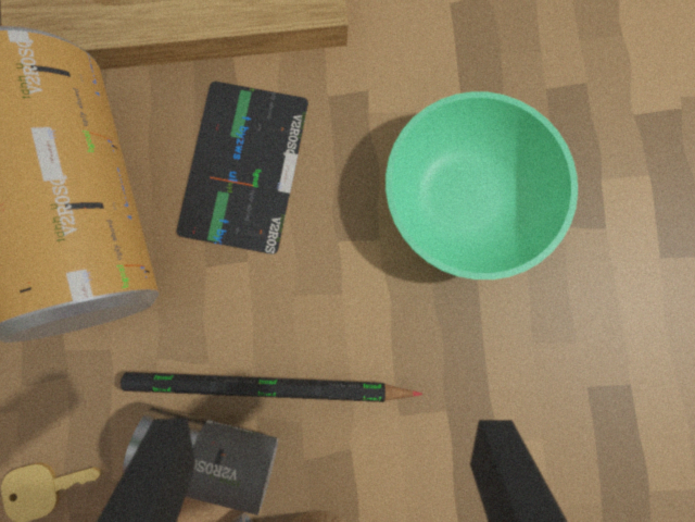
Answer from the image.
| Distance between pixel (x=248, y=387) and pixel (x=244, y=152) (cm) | 12.0 cm |
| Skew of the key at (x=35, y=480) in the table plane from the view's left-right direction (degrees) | 15° |
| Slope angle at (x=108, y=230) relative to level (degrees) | 59° |
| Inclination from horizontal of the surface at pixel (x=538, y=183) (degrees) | 53° |
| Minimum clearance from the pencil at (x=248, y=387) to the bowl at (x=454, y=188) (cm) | 6.2 cm |
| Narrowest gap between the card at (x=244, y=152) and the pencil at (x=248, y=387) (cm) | 6.2 cm |
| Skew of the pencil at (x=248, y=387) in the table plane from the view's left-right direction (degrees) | 2° |
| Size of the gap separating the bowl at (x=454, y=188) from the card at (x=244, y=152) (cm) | 5.3 cm |
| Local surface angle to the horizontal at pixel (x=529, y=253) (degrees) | 66° |
